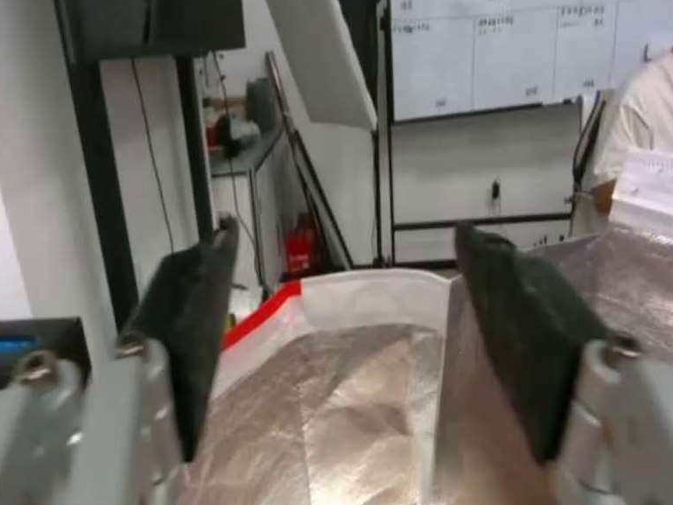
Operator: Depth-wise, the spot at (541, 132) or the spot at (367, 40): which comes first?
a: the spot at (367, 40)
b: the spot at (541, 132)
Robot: a
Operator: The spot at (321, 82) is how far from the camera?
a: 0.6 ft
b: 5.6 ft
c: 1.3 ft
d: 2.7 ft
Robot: b
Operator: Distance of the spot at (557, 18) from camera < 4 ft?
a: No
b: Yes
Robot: a
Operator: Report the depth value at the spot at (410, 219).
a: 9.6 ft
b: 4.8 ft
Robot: a
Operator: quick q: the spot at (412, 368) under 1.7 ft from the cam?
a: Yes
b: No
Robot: a
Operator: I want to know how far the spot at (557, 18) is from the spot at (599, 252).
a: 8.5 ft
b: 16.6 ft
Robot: a
